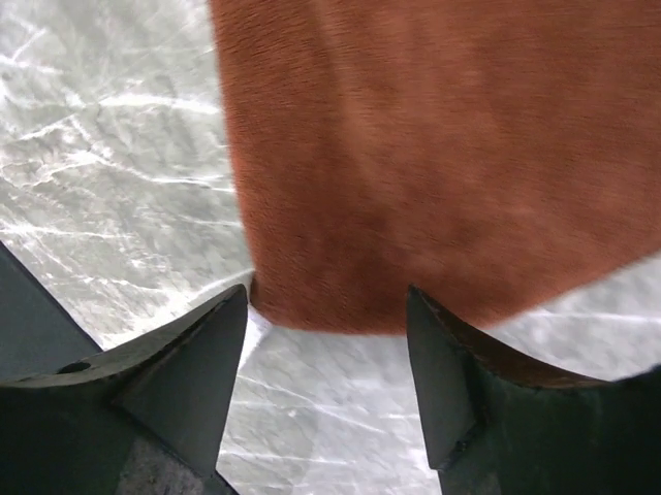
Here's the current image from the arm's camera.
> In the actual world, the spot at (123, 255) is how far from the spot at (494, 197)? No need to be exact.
150 millimeters
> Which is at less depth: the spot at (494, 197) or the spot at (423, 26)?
the spot at (423, 26)
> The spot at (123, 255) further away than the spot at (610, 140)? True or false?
true
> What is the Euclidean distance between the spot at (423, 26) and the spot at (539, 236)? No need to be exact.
84 millimeters
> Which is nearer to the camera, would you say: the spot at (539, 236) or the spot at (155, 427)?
the spot at (155, 427)
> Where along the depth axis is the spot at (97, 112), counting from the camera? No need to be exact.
139 millimeters
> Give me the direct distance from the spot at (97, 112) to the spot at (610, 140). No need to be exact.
171 millimeters
